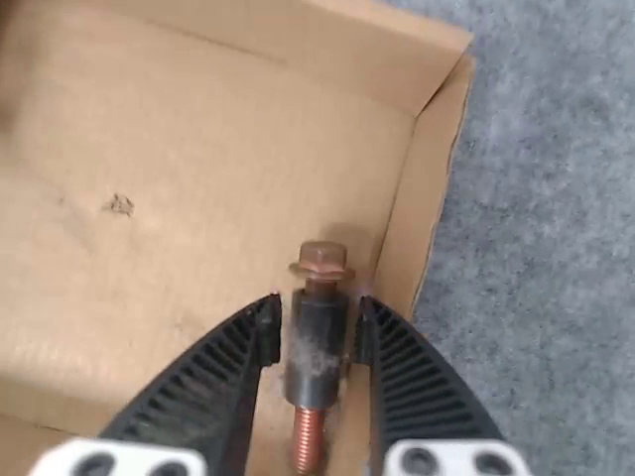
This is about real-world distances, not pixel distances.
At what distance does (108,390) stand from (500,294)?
16.6cm

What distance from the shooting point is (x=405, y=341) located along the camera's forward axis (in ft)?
0.359

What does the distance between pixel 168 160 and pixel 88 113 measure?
37 millimetres

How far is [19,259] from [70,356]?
0.144 feet

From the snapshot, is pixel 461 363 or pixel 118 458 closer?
pixel 118 458

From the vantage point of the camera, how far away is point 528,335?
194 mm

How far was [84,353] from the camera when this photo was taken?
18.0 centimetres

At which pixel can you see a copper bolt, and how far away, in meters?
(319, 260), 0.144 meters

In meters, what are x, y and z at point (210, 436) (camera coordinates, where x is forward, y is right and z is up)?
(0.080, -0.018, -0.036)

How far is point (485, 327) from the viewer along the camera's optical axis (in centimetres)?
19.3

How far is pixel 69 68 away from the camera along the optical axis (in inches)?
7.17

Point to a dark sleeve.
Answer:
(317,342)

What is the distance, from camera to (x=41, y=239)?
0.180m

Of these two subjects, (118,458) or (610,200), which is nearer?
(118,458)

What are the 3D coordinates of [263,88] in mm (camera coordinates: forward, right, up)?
(184, -20, 59)

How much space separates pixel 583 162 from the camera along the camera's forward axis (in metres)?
0.197

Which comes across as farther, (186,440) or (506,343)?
(506,343)

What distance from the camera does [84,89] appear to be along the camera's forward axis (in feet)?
0.598

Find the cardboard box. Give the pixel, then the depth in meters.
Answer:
(198,178), 0.183 meters

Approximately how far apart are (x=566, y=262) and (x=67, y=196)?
21.0 centimetres
